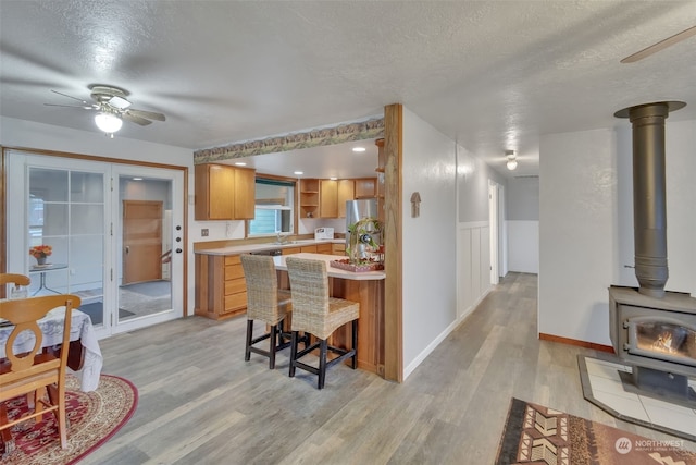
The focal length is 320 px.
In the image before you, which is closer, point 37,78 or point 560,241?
point 37,78

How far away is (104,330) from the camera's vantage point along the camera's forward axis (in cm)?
379

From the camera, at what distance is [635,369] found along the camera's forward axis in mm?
2674

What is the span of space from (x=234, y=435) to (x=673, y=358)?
10.6 ft

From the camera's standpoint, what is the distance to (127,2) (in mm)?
1427

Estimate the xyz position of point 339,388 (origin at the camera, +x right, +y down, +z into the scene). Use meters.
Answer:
(-0.07, 1.28, 2.66)

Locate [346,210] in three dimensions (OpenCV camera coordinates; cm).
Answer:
(-3, -42, 618)

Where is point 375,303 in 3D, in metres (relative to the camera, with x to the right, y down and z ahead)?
(0.25, 0.64, 2.94)

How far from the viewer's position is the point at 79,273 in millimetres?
3625

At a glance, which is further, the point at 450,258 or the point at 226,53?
the point at 450,258

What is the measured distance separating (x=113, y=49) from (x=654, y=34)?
290 cm

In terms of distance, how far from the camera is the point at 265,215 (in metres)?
6.20

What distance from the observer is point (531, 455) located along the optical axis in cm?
190

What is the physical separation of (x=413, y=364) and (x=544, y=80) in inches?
98.4

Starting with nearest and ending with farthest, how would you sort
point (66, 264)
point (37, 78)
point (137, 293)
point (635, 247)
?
point (37, 78), point (635, 247), point (66, 264), point (137, 293)

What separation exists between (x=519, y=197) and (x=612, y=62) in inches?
249

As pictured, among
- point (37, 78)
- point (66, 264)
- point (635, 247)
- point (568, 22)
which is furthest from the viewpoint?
point (66, 264)

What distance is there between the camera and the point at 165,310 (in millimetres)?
4402

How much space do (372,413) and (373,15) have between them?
244 cm

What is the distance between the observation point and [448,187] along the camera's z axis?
3.90 metres

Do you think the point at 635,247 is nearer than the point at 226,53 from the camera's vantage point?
No

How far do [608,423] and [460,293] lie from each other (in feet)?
7.12

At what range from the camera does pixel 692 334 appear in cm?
244
